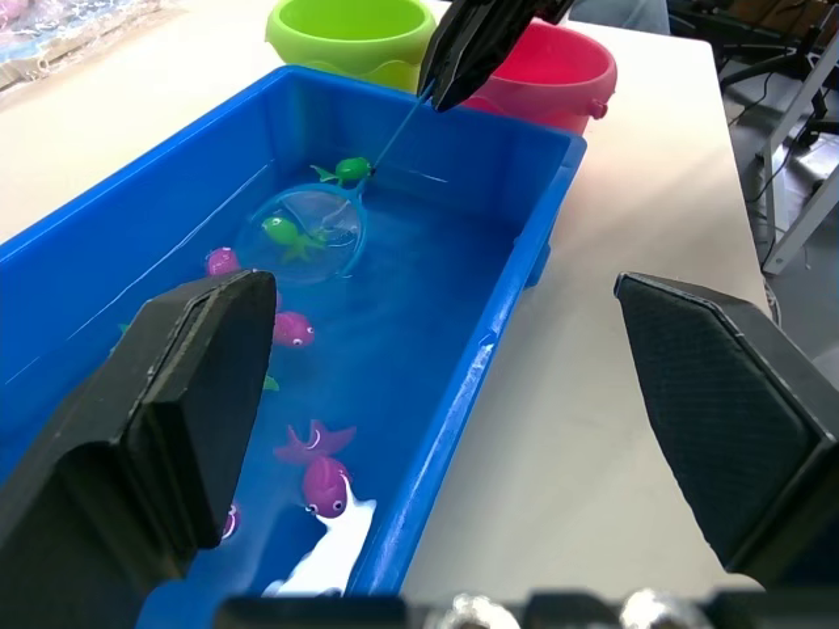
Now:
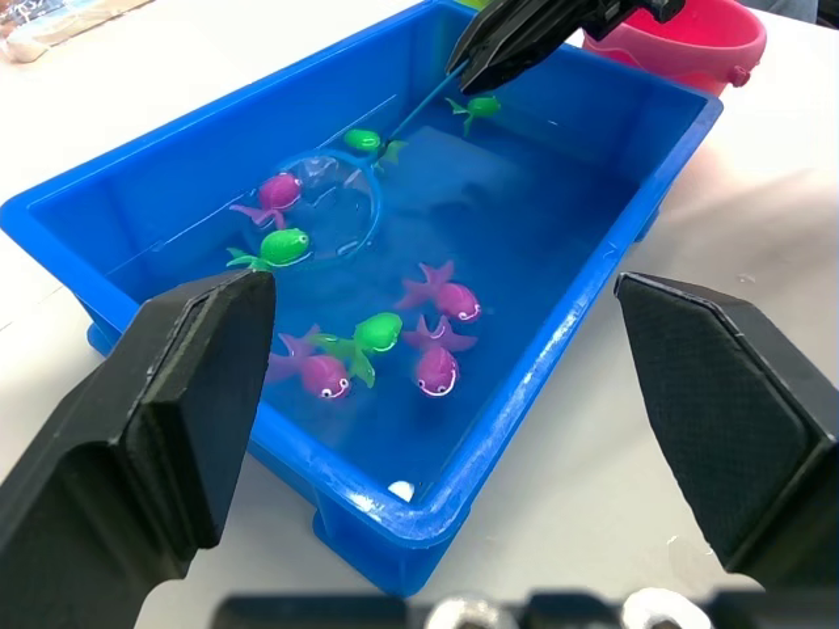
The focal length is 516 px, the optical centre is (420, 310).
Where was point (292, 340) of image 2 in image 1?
hidden
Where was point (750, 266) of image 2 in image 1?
hidden
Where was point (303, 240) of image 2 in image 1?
hidden
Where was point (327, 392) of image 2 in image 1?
hidden
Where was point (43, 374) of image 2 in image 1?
out of view
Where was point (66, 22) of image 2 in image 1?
out of view
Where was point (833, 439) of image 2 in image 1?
on the gripper
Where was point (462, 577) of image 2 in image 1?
out of view
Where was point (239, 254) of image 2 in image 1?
hidden
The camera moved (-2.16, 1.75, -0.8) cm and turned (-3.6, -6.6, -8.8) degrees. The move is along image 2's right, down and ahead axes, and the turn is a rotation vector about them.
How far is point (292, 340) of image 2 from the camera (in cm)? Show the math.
Same point in image 1: hidden, so can't triangulate
Estimated depth: about 22.6 cm
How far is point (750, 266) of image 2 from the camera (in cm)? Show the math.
Same point in image 1: hidden, so can't triangulate
Estimated depth: about 32.0 cm
